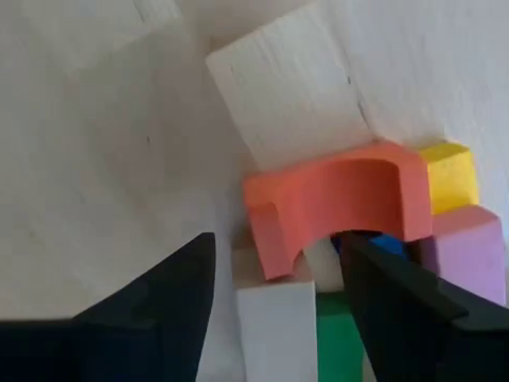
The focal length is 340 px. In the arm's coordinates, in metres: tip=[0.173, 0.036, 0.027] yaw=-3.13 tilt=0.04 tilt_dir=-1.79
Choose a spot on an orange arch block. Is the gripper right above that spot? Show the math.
Orange arch block: at (335, 202)
Spot straight below the gripper: (279, 234)
Offset right in the picture ≈ 0.022 m
Offset up in the picture ≈ 0.007 m
Picture right, in the arm's axes = (cos(yaw), sin(yaw)) = (cos(-3.13), sin(-3.13)) = (-1.000, -0.012)
Picture up, in the arm's axes = (-sin(yaw), cos(yaw)) = (0.012, -1.000)
Move = offset right · picture right + offset up · picture up = 0.022 · (-1.000, -0.012) + 0.007 · (0.012, -1.000) = (-0.022, -0.007) m
New position = tip + move = (0.173, 0.036) + (-0.022, -0.007) = (0.151, 0.029) m
Distance to move = √((-0.022)² + (-0.007)²) = 0.023 m
Lined up (within 0.02 m)? 0.023 ≥ 0.02, so no
